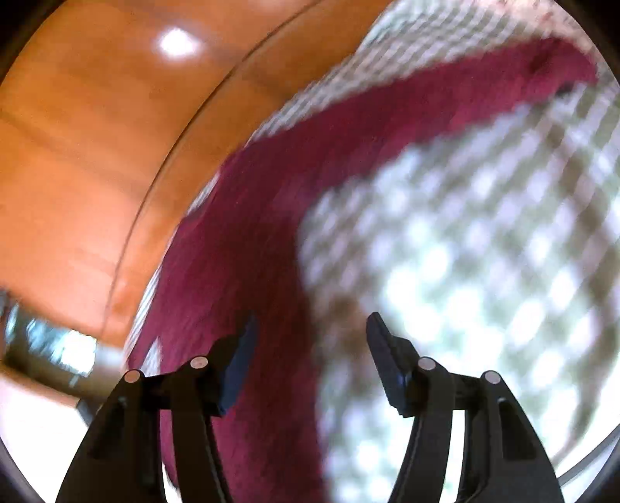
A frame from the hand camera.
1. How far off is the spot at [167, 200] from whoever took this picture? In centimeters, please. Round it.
roughly 55 cm
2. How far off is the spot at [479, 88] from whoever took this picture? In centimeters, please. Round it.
roughly 14 cm
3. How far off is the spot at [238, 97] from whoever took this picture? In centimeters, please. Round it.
roughly 40 cm
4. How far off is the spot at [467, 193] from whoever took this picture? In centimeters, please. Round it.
roughly 13 cm
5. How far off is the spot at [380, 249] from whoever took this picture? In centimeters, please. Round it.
roughly 17 cm
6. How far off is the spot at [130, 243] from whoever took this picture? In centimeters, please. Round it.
roughly 60 cm
